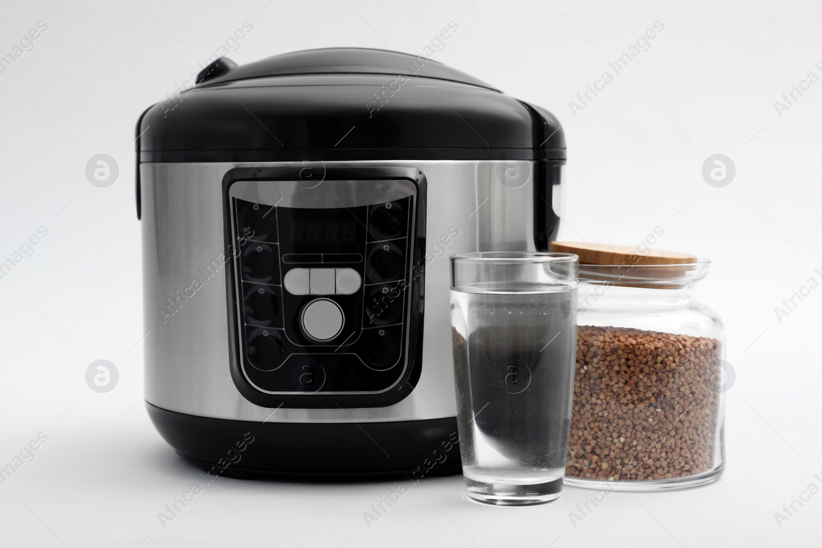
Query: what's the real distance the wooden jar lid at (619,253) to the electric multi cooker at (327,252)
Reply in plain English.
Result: 18.2 cm or so.
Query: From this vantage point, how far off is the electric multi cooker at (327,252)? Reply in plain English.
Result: It's 89.2 cm away.
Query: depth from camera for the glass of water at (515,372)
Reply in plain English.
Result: The glass of water at (515,372) sits about 85.9 cm away.
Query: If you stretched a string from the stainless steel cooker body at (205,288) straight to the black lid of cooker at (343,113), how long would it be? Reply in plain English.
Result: About 14.4 cm apart.
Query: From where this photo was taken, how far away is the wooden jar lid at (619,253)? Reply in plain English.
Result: Maybe 89.7 cm.
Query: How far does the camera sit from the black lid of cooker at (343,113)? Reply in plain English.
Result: It's roughly 88.5 cm from the lens.
